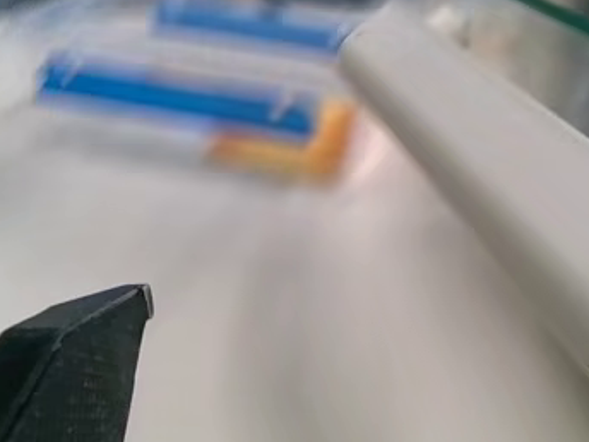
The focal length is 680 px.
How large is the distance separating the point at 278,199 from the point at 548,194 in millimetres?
265

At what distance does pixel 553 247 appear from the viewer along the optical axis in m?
0.094

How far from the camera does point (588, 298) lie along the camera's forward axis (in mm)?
83

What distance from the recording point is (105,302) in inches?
3.55

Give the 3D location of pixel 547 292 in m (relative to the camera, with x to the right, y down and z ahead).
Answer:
(0.037, 0.010, 0.094)

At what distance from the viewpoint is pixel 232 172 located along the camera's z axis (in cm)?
38.6

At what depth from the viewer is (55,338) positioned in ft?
0.245

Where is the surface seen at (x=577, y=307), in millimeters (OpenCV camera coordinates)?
(37, 11, 85)

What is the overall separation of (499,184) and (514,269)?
0.014m

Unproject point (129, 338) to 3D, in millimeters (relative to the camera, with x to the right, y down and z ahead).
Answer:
(-23, 16, 95)

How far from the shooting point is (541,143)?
0.111 m

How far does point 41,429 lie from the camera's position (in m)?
0.068

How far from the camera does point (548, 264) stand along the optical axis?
0.309 ft

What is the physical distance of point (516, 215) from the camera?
0.103 metres
